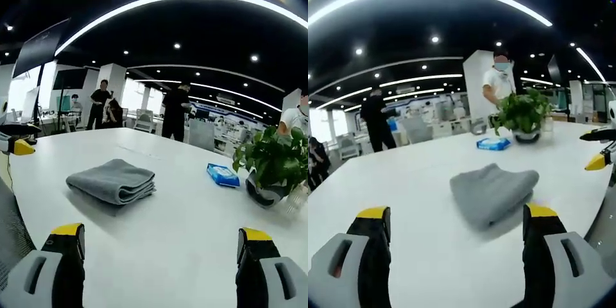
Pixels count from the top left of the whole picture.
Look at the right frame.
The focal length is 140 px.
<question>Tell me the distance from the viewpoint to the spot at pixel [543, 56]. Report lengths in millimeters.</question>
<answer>3340</answer>
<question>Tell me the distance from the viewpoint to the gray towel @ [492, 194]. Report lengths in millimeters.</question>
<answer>276</answer>
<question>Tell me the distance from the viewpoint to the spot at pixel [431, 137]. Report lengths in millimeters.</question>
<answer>1904</answer>
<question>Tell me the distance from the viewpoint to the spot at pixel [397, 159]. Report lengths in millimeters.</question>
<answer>736</answer>
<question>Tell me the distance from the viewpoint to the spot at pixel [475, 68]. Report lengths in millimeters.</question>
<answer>3440</answer>
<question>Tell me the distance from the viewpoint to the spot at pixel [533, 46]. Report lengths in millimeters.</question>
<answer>2872</answer>
